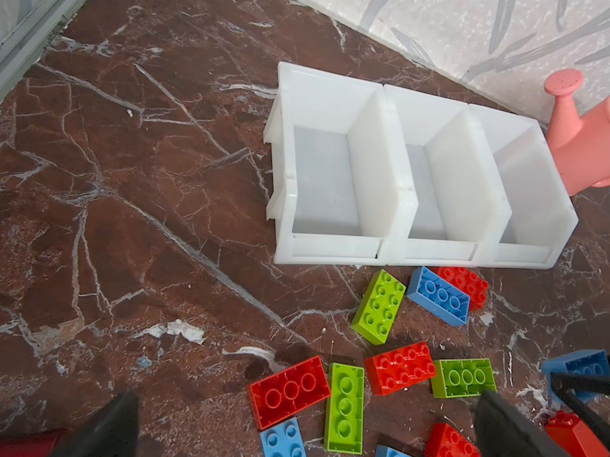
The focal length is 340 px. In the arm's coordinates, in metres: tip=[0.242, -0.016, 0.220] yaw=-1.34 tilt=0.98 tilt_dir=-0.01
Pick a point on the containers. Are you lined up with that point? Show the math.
Containers: at (392, 154)
Where the gripper would land if it went straight down: (212, 407)
Offset right in the image ≈ 0.143 m
Offset up in the image ≈ 0.211 m
Image right, in the arm's axes = (cos(yaw), sin(yaw)) = (cos(-1.34), sin(-1.34)) = (0.229, -0.973)
Image up, in the arm's axes = (-sin(yaw), cos(yaw)) = (0.973, 0.229)
Move = offset right × image right + offset up × image up = 0.143 × (0.229, -0.973) + 0.211 × (0.973, 0.229) = (0.238, -0.091) m
Target = tip + move = (0.242, -0.016) + (0.238, -0.091) = (0.480, -0.107) m
Distance to move = √(0.238² + (-0.091)²) = 0.255 m
Lined up (within 0.02 m)? 0.255 ≥ 0.02, so no
